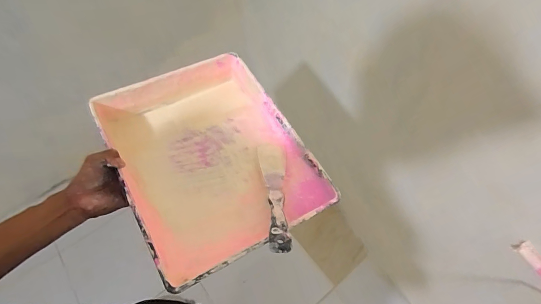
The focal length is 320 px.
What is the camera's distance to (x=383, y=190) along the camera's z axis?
41.43 inches

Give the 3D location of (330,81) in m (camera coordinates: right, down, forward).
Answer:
(0.186, -0.221, 0.977)

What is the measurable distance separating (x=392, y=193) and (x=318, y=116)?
1.159 feet

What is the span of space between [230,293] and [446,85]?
1.028 meters

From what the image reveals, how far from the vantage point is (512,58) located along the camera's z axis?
0.511 m

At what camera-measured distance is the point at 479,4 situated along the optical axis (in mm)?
505

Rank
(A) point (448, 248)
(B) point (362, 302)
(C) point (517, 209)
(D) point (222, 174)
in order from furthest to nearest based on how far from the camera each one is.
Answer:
(B) point (362, 302) > (A) point (448, 248) > (C) point (517, 209) > (D) point (222, 174)

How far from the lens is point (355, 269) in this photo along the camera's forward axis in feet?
4.101

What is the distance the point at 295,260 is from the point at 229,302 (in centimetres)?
29.4

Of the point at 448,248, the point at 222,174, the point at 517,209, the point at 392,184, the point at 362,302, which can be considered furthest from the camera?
the point at 362,302

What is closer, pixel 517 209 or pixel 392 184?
pixel 517 209

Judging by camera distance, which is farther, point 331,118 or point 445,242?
point 331,118

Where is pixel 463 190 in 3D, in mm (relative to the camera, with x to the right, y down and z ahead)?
(411, 80, 675)

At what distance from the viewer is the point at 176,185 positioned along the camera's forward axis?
51.4cm

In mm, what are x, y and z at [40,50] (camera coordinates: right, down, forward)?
(-730, -322, 994)

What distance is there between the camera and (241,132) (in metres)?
0.587

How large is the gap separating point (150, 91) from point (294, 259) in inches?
35.99

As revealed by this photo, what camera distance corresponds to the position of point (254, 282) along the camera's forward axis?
1236 mm

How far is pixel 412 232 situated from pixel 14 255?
100.4cm

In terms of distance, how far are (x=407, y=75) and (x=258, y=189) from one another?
45.5 centimetres

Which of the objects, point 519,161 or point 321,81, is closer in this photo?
point 519,161

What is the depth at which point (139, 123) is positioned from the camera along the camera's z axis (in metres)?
0.608

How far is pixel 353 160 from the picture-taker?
3.553ft
